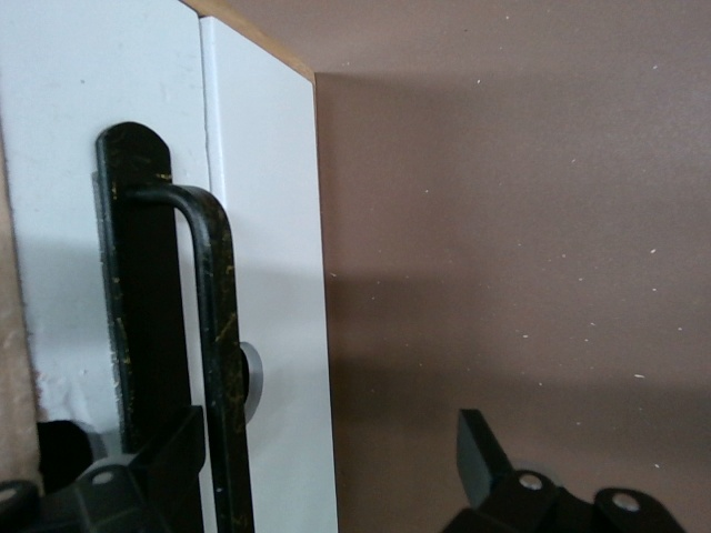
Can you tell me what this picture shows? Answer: A close-up of a white panel with a worn black handle beside a speckled brown surface, with dark gripper fingers at the bottom edge.
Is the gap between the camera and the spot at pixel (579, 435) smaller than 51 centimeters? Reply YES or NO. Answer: YES
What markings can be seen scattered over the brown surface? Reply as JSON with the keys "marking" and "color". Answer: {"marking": "small specks", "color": "white"}
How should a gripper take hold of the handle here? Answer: Close around the raised bar.
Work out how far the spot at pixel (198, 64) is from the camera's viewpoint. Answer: 17.8 centimeters
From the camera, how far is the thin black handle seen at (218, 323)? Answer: 13.5 centimeters
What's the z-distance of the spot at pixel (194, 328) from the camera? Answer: 16.7 centimeters
